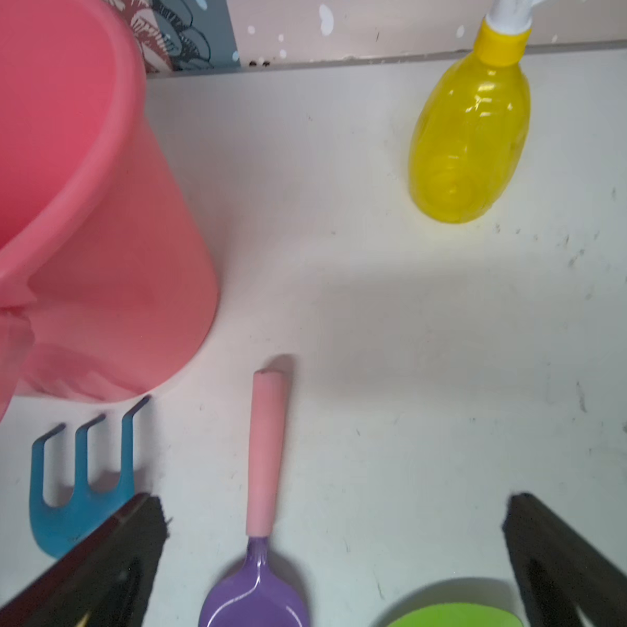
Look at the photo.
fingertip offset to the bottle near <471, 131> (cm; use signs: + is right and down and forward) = (9.4, -8.2, 21.5)
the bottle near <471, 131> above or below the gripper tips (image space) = above
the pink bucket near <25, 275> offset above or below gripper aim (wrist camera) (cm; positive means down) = -4.4
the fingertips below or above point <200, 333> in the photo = below
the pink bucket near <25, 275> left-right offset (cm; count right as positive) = -10.7
